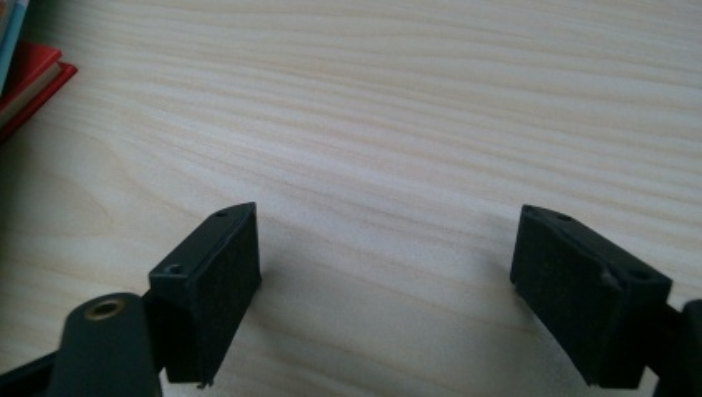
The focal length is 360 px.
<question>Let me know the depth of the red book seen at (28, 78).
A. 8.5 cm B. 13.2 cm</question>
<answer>B</answer>
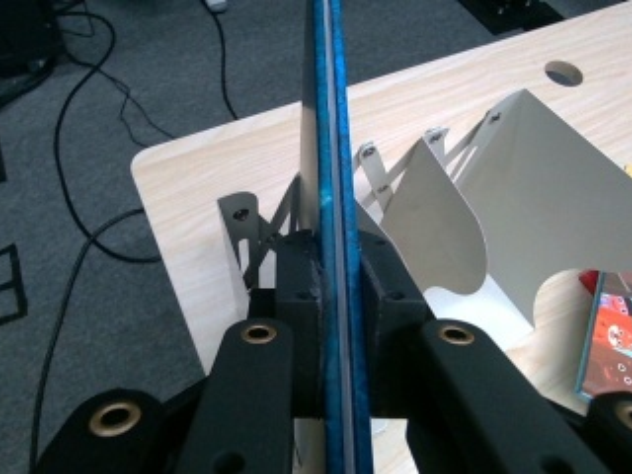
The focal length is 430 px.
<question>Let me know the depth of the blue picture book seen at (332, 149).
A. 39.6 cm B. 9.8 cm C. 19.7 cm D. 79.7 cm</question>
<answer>B</answer>
